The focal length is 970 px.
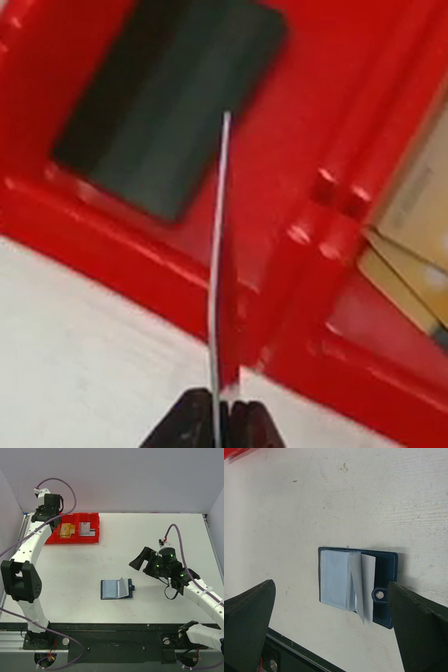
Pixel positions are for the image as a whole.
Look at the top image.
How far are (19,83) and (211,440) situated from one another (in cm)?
21.7

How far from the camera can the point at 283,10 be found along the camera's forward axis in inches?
14.94

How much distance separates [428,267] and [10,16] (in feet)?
0.540

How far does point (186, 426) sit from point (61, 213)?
0.215m

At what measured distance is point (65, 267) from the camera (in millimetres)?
350

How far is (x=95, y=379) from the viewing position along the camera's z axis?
36.5cm

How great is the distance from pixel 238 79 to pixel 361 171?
9.3 centimetres

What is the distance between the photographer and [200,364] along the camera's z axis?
36.2 centimetres

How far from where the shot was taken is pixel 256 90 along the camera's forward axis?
37.3cm

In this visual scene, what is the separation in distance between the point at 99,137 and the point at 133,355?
82mm

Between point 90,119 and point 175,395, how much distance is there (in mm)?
108

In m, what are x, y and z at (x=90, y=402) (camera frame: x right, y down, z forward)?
(-0.050, 0.067, 0.364)

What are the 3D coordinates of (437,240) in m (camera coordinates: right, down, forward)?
(0.076, 0.006, 0.343)

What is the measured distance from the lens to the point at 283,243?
0.961 feet

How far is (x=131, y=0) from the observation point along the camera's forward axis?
37.4 centimetres

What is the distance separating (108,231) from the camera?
32.8cm

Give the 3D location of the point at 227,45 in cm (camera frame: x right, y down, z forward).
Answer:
(0.2, -6.6, 37.1)

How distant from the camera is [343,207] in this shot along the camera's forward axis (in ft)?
0.948
